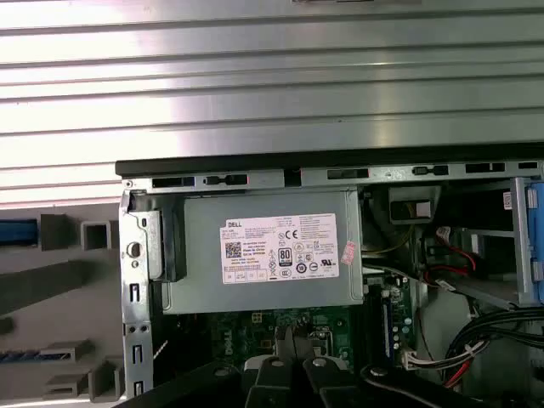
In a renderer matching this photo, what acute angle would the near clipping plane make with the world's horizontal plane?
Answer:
4 degrees
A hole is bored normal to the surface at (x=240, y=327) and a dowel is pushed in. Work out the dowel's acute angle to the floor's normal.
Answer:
3 degrees
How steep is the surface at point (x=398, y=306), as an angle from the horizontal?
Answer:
14 degrees
